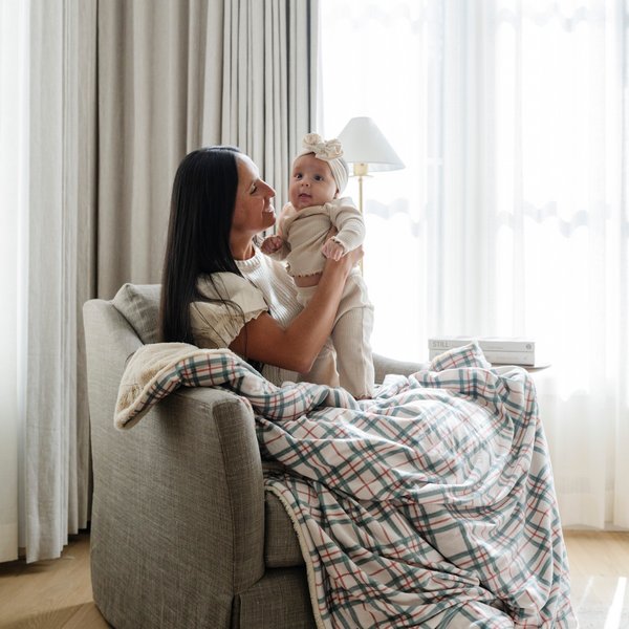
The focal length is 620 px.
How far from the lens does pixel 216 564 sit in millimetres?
1065

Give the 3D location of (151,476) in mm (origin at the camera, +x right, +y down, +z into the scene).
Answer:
(-330, 328, 1261)

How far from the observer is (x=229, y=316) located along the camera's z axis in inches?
52.5

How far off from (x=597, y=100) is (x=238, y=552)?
85.7 inches

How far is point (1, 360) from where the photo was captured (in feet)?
6.08

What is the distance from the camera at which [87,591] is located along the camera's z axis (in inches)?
68.6

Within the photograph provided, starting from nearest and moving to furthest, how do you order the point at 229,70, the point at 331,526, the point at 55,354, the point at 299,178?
the point at 331,526 < the point at 299,178 < the point at 55,354 < the point at 229,70

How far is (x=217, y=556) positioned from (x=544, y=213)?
1911mm

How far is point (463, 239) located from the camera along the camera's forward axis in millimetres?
2455

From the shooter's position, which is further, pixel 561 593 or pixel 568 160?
pixel 568 160

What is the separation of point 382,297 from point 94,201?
116 cm

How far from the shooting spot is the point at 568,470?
7.89ft

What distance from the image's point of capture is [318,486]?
3.67 ft

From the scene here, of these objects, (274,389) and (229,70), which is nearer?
(274,389)

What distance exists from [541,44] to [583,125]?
35 cm

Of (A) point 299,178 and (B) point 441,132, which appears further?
(B) point 441,132

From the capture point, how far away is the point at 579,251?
2.43 m

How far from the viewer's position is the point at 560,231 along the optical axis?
95.5 inches

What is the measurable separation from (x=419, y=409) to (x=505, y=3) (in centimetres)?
191

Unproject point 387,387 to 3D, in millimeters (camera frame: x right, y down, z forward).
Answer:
(182, 182, 1555)

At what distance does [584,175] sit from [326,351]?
1.48 m

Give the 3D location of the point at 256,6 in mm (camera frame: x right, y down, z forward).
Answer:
(-216, -1140, 2305)

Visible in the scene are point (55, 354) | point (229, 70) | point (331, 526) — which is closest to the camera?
point (331, 526)
